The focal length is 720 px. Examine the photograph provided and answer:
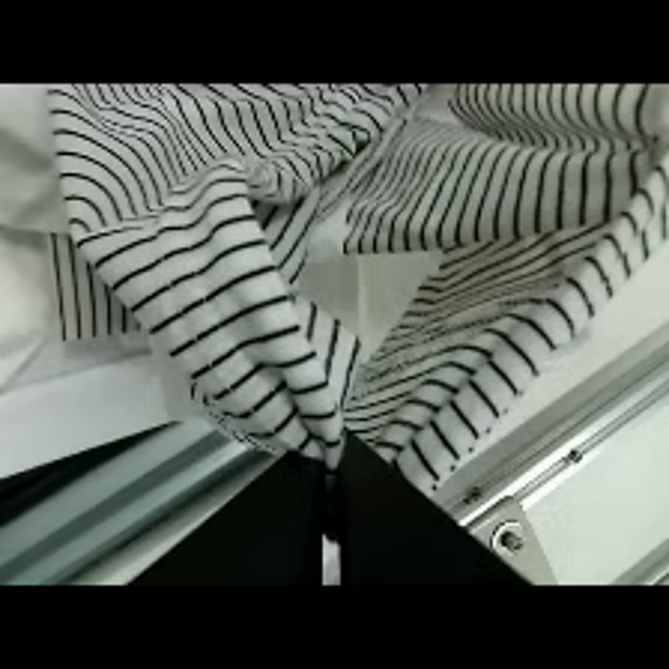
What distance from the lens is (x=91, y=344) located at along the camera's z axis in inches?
11.47

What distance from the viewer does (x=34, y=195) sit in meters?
0.256

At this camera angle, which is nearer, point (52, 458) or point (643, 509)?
point (52, 458)

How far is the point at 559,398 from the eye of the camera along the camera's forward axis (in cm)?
37.4

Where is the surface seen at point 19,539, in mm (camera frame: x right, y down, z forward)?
(-122, 81, 299)

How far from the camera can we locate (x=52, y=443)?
0.957 ft

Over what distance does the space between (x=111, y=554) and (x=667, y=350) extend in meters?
0.304

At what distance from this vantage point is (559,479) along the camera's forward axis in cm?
37.0

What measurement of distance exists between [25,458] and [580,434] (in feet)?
0.895

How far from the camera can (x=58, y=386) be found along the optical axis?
0.289 metres

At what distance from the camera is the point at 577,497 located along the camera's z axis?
0.383 metres

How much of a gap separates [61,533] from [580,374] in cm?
26.5

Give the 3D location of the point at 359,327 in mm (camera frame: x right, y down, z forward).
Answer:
(22, -9, 326)

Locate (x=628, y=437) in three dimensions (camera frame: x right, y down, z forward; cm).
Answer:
(17.3, 5.0, 39.1)

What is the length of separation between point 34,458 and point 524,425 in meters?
0.235

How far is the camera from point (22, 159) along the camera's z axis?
0.250 m

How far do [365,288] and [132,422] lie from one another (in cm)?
11.7

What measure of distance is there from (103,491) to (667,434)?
30.2 cm

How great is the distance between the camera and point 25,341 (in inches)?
10.97
